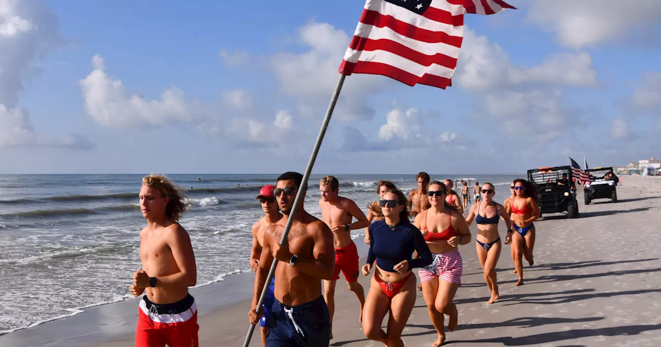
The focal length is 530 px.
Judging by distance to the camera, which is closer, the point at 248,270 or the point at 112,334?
the point at 112,334

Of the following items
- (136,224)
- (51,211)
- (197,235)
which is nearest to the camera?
(197,235)

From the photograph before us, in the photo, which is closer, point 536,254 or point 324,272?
point 324,272

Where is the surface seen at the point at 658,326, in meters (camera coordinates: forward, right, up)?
(6.36, 3.94, -1.84)

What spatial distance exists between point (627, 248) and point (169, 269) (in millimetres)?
12026

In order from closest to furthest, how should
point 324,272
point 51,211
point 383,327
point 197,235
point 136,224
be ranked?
point 324,272
point 383,327
point 197,235
point 136,224
point 51,211

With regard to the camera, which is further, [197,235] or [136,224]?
[136,224]

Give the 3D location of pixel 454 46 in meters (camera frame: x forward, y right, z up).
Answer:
(3.99, 0.94, 0.96)

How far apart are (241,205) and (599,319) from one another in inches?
1112

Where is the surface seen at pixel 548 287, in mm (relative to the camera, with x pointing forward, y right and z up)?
(8688, 3583, -1870)

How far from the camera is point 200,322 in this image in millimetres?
7395

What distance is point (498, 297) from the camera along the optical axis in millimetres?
8008

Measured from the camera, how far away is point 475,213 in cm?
850

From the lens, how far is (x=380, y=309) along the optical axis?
16.0ft

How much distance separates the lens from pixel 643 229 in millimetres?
16172

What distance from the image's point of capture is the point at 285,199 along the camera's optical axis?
11.7 feet

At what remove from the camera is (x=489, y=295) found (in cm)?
830

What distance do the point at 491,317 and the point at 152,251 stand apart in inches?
193

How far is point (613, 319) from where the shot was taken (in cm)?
668

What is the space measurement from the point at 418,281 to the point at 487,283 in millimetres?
2143

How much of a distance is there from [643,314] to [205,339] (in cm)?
563

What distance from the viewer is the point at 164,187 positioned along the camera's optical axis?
3.91 m

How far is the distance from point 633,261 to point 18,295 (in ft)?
38.1
